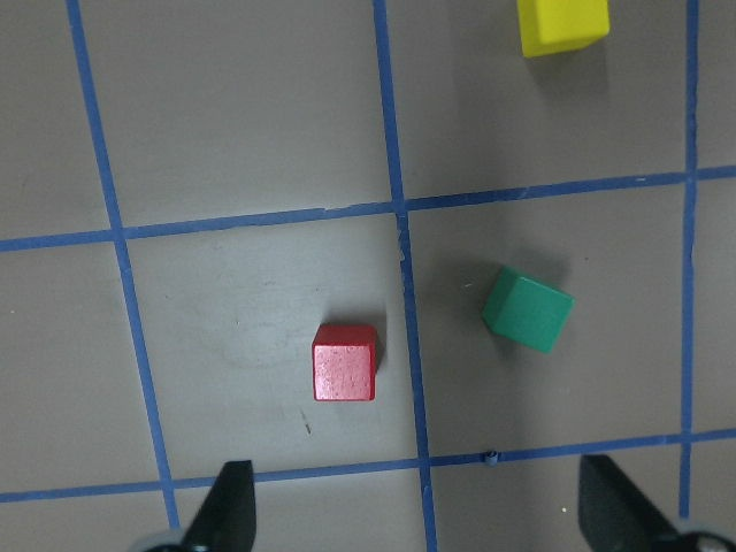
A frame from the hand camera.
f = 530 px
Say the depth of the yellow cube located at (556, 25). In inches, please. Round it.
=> 15 in.
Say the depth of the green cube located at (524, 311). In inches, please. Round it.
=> 16 in.
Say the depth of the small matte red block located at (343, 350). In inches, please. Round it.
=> 16 in.
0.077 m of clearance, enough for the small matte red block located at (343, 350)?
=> Yes.
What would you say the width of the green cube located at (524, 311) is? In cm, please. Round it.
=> 6 cm.
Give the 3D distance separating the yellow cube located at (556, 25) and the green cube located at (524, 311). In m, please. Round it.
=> 0.21 m.
